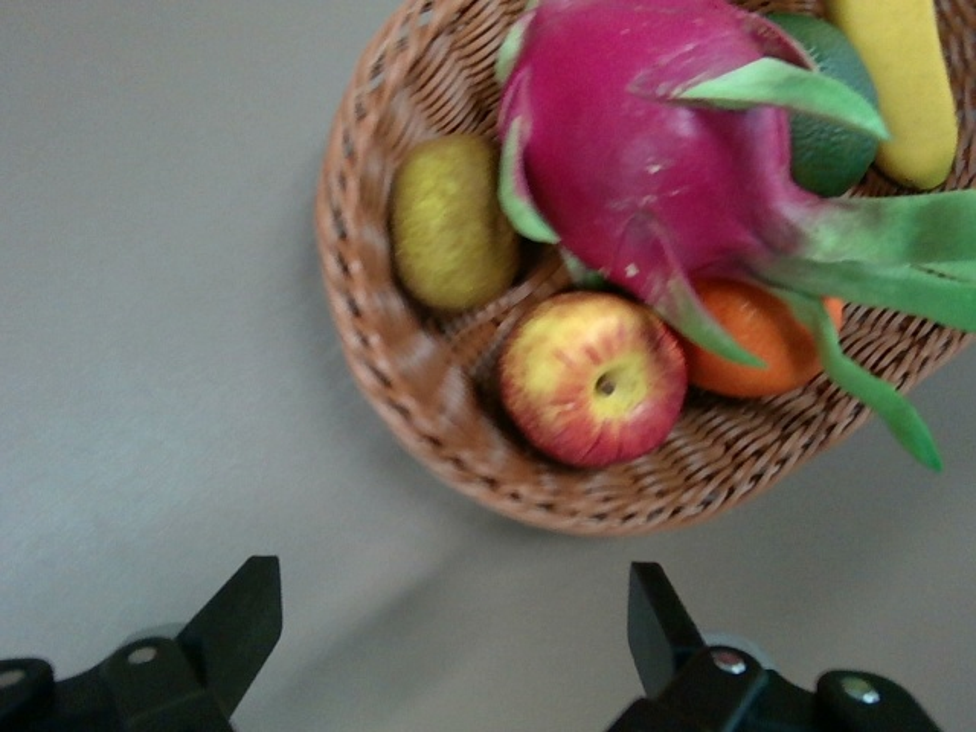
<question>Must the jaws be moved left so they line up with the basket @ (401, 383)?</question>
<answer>yep</answer>
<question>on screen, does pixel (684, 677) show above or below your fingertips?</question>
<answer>below</answer>
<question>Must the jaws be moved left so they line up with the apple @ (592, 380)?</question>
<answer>nope</answer>
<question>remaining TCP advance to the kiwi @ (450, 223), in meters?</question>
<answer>0.064</answer>
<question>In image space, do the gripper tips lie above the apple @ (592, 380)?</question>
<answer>nope</answer>
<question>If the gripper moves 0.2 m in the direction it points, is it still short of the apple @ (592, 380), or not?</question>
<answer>nope</answer>
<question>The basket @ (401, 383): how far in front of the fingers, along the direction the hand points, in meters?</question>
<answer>0.059</answer>
